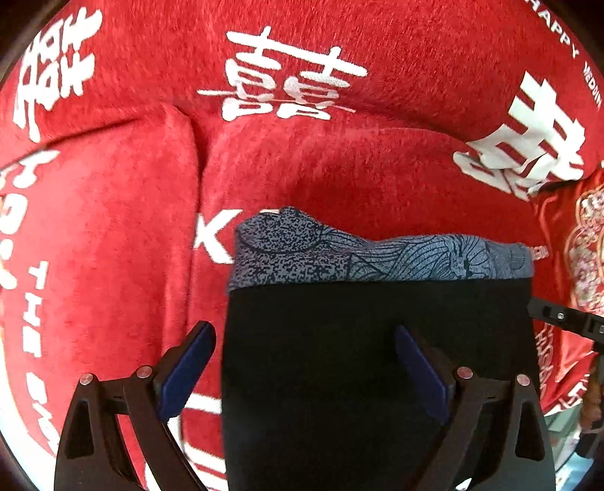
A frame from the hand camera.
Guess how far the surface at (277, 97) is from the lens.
23.5 centimetres
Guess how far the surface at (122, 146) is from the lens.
19.2 centimetres
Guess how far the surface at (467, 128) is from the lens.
23.1 centimetres
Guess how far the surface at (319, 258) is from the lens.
10.2 centimetres
